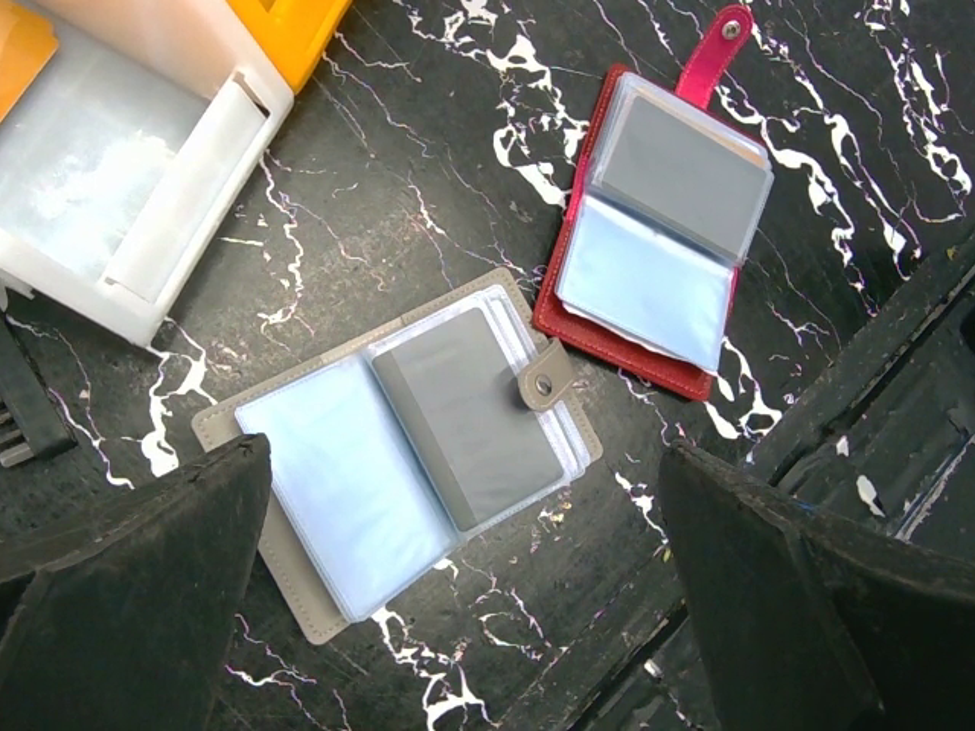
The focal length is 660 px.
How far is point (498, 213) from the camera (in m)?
0.326
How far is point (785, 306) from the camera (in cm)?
37.3
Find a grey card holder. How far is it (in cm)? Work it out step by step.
Location: (378, 418)
Edges: (352, 340), (460, 543)
Span in the image = sqrt((460 - 352)^2 + (543 - 340)^2) = 230 px
Actual span: about 10.1 cm
Distance from the camera = focal length * actual span / span in the image = 660 * 10.1 / 230 = 29.0 cm
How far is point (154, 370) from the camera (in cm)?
27.0
